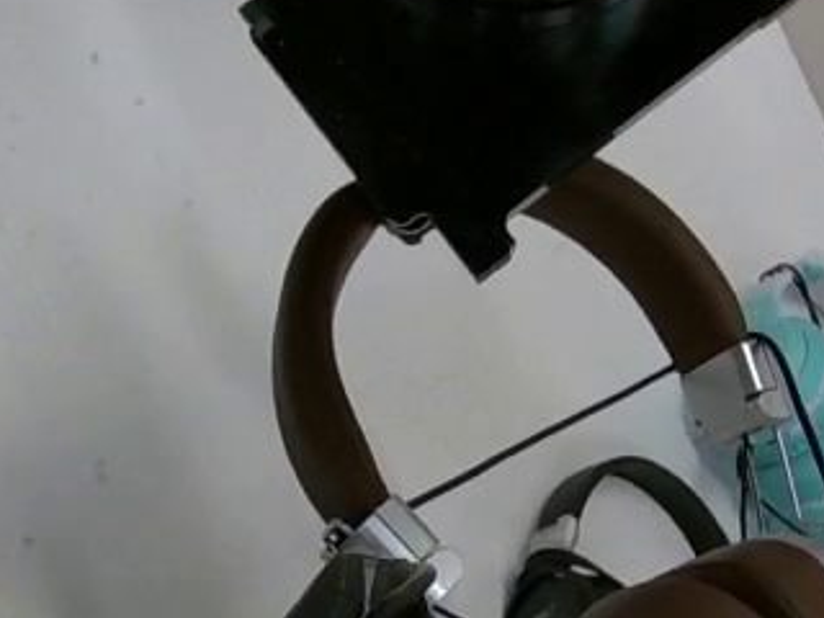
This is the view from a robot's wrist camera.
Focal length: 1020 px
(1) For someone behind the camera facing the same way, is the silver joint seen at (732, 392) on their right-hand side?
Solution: yes
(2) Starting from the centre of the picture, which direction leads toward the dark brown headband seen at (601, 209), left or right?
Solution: right
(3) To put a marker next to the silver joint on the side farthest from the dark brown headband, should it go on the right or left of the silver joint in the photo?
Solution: right
